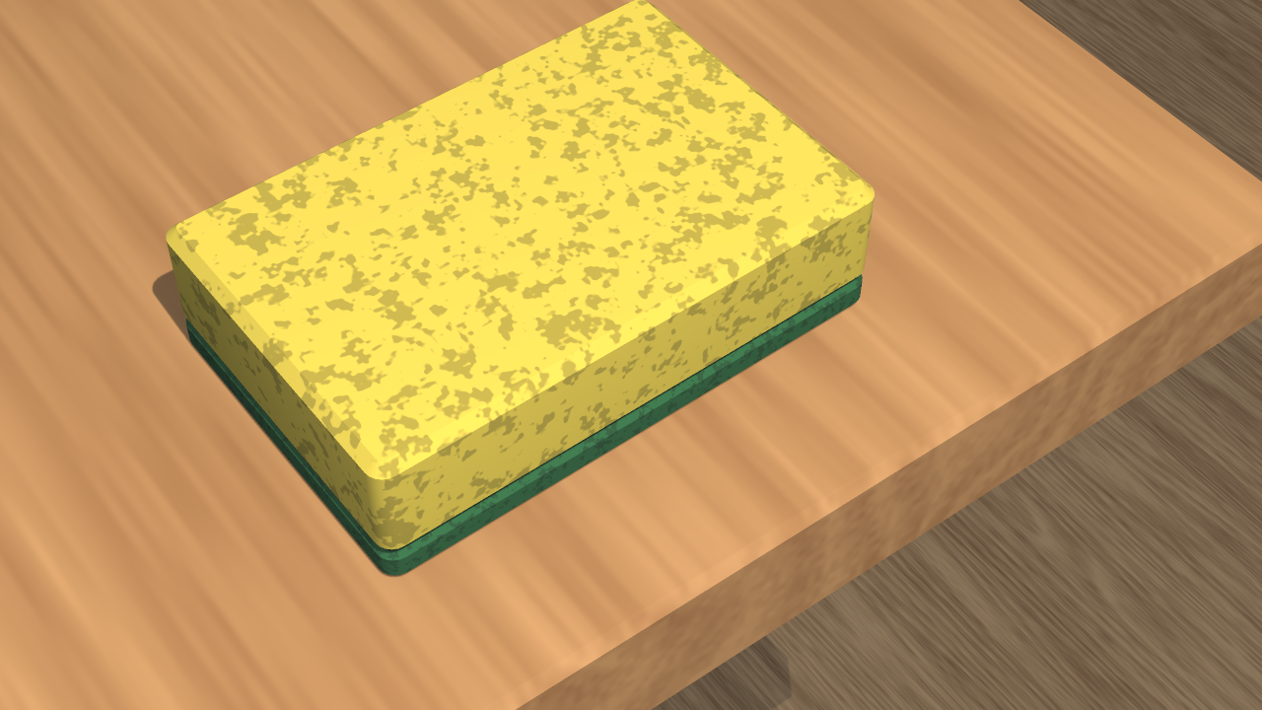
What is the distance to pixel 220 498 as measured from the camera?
32.3 cm

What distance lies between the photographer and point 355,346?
1.011ft

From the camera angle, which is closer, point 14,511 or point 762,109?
point 14,511

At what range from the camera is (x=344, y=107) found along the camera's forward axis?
38.5 cm

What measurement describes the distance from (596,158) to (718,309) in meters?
0.035

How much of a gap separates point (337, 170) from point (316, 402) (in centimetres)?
5.0

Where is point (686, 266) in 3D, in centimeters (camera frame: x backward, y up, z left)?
(-32.0, 1.4, -0.9)

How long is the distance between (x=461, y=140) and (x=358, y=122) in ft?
0.164

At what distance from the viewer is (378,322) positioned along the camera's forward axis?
311mm

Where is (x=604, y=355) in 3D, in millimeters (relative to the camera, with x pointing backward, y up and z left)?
(-310, 0, 4)

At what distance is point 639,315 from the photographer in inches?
12.33

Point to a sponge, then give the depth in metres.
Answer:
(519, 276), 0.318 metres

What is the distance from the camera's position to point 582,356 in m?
0.308

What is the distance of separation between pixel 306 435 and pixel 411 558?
2.5cm

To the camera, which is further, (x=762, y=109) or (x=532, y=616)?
(x=762, y=109)

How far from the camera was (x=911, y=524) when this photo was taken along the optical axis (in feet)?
1.144

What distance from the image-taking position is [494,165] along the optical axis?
1.098ft

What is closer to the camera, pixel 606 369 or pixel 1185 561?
pixel 606 369
